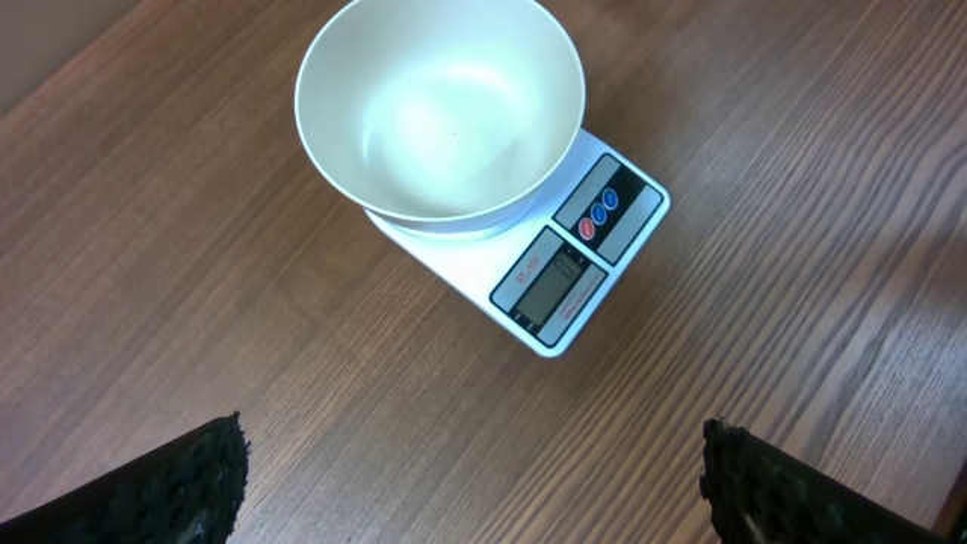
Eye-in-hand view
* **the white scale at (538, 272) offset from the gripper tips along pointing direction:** 232 millimetres
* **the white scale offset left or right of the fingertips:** right 37 millimetres
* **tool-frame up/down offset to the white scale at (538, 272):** down 75 millimetres
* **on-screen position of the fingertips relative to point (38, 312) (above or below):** below
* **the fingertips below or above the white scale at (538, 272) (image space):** below
